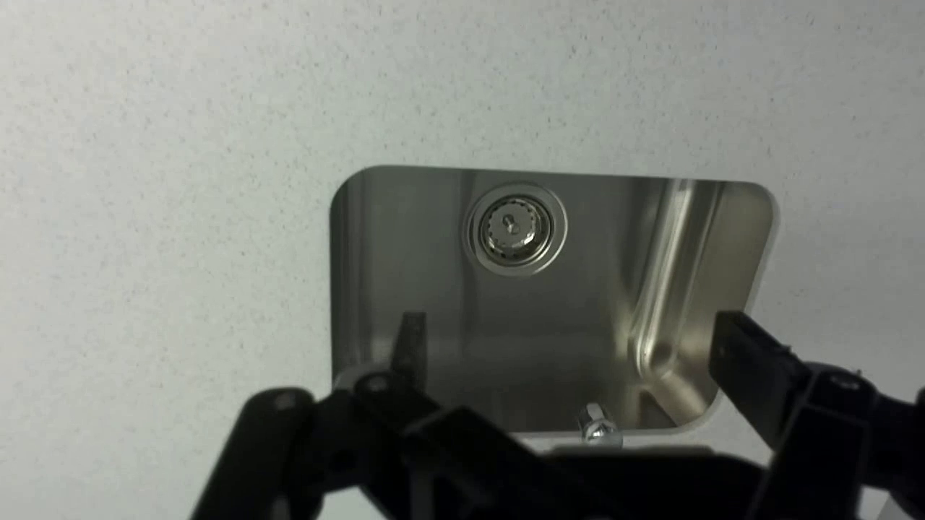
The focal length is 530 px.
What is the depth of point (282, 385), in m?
0.462
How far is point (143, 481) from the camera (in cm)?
48.4
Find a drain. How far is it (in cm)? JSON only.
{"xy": [515, 232], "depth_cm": 61.9}
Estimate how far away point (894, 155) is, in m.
0.445
